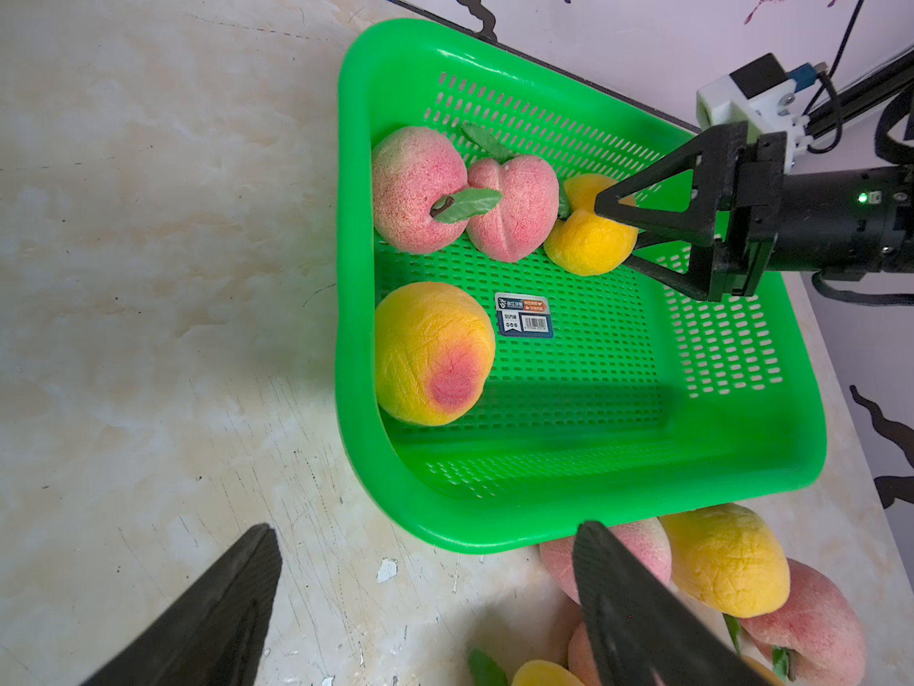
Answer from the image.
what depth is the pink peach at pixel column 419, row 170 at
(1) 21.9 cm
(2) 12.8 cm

1

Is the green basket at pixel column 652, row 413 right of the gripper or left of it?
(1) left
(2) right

2

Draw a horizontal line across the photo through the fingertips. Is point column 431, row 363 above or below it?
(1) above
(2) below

1

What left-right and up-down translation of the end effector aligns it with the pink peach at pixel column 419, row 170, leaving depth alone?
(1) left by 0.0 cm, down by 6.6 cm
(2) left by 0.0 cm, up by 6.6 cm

2

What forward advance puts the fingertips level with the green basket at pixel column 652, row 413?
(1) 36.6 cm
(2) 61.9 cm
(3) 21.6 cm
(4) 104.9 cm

3

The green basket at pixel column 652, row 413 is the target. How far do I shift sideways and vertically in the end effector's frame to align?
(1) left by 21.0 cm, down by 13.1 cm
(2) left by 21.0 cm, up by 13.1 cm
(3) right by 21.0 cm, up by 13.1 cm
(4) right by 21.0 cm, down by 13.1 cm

4

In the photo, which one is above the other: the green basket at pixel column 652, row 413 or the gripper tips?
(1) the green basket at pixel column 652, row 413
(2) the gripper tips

1

